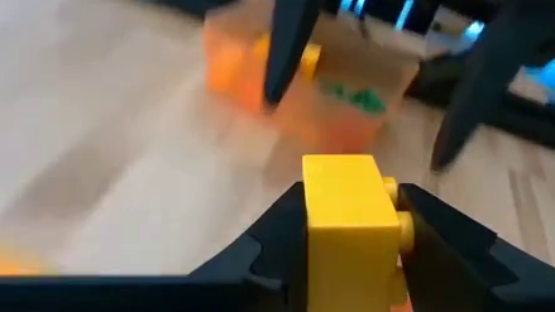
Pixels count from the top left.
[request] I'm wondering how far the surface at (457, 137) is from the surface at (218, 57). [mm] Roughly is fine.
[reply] Close to 288 millimetres.
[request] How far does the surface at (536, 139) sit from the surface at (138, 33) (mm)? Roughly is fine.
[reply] Best guess: 476 millimetres.
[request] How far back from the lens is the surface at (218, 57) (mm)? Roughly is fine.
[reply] I'd estimate 373 millimetres.
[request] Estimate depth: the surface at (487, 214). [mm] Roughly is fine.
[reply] 365 millimetres.
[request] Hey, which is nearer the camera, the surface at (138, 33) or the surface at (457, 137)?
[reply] It's the surface at (457, 137).
